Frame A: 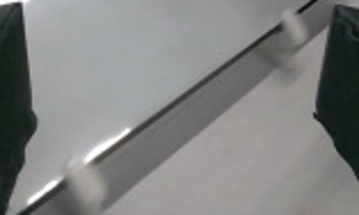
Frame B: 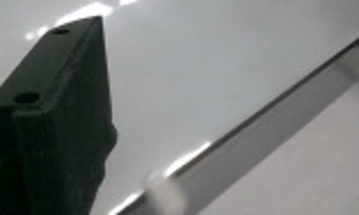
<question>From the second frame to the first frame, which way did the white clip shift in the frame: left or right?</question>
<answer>left</answer>
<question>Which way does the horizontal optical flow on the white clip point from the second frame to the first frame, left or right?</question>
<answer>left</answer>
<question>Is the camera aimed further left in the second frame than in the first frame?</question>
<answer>yes</answer>
